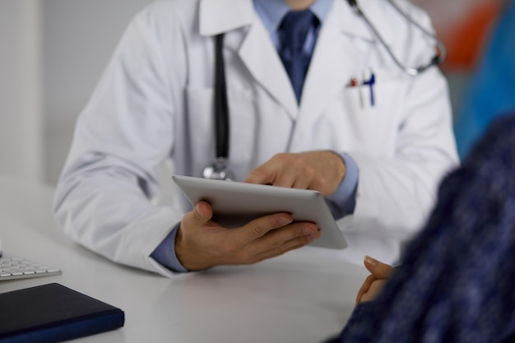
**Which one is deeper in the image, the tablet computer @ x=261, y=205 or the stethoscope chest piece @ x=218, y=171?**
The stethoscope chest piece

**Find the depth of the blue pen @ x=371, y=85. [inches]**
Approximately 67.7 in

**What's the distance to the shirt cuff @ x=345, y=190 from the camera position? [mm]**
Approximately 1579 mm

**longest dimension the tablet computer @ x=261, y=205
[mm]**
Approximately 194 mm

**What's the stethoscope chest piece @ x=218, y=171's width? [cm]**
Approximately 4.1 cm

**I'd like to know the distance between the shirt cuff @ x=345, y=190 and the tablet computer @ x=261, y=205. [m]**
Approximately 0.314 m

